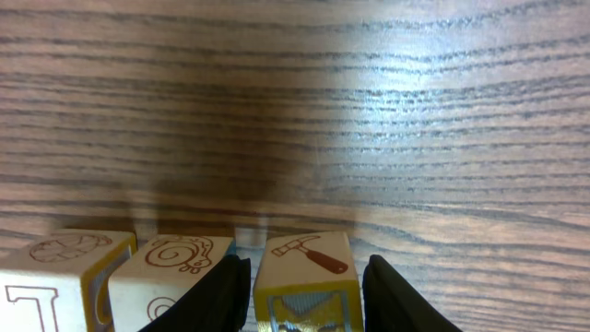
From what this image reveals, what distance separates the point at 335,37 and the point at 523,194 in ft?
0.278

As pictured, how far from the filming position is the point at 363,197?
0.107 meters

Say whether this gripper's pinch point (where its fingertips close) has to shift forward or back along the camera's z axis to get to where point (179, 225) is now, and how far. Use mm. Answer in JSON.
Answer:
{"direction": "forward", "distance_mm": 18}

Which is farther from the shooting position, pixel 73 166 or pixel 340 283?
pixel 73 166

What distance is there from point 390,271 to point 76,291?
0.091m

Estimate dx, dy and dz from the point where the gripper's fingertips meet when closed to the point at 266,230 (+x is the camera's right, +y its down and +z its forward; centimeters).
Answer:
(-1.0, -1.0, 1.7)

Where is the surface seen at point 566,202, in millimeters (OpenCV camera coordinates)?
(95, 12, 104)

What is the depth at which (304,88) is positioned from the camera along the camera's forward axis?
100mm

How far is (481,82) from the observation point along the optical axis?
9.6cm

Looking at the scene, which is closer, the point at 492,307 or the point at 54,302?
the point at 54,302

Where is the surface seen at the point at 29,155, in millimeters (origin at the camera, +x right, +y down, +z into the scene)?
(-100, -4, 111)

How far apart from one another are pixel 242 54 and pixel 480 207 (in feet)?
0.322

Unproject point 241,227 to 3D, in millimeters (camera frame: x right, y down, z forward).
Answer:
(-21, 23, 112)

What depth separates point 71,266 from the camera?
0.090 m

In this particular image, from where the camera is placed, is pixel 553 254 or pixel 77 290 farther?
pixel 553 254

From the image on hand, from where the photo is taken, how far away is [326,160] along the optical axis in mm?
105

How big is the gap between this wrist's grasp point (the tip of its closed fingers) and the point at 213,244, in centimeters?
3.1

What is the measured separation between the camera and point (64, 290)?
0.087 meters

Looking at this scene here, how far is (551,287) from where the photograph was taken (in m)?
0.111

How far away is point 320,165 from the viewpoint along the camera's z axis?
4.15 inches

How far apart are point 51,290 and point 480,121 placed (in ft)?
0.472

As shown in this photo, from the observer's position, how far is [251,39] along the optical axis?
0.097 m

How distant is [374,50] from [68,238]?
0.125 meters

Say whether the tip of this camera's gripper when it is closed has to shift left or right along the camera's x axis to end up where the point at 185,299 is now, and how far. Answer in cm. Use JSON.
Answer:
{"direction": "left", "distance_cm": 2.3}

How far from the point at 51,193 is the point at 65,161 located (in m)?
0.015
